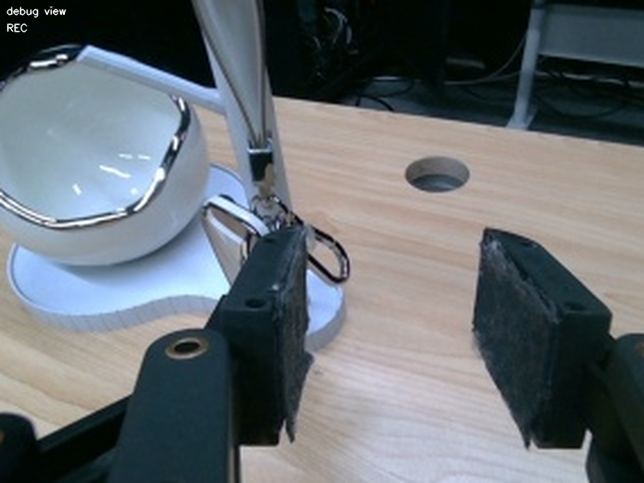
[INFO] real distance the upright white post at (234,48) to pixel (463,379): 0.186 m
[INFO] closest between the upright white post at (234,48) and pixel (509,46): The upright white post at (234,48)
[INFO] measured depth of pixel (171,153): 0.281 m
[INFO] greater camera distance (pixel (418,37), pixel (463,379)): Pixel (418,37)
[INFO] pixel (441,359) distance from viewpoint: 0.257 m
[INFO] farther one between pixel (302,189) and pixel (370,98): Pixel (370,98)
